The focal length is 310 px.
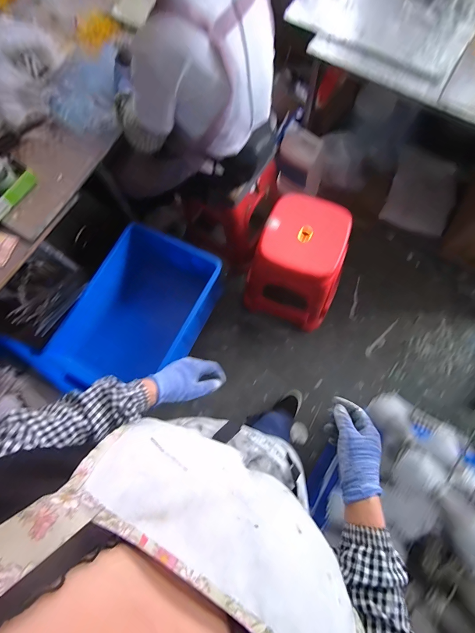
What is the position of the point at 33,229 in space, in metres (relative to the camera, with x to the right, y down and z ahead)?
(-0.634, -0.272, 0.975)

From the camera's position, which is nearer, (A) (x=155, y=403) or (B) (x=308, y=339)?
(A) (x=155, y=403)

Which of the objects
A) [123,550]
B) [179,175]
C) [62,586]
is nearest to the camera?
[62,586]

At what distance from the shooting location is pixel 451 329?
4.966ft

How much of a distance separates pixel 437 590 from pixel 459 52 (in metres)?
1.501

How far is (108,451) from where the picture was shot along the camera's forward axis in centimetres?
24.5

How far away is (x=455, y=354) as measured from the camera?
1.469 m

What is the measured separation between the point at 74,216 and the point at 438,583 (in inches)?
64.99

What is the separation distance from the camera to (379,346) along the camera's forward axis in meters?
1.507

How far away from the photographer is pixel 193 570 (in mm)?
196

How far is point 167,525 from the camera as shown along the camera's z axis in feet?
0.692

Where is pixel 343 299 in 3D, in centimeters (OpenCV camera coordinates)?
(52.6, -8.6, 155.2)

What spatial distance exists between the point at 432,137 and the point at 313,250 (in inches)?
50.04

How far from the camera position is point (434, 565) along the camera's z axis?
0.633 meters

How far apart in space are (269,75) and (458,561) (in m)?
1.263

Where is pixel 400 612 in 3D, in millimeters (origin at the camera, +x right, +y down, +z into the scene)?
(190, 347, 367)

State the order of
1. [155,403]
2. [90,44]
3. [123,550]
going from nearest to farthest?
[123,550]
[155,403]
[90,44]

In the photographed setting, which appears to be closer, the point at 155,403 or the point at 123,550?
the point at 123,550

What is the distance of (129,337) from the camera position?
1.406 metres

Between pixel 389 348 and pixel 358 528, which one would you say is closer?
pixel 358 528

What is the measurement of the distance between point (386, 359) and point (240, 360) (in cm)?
69.6

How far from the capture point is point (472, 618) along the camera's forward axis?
57.2cm

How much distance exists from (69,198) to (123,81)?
410mm
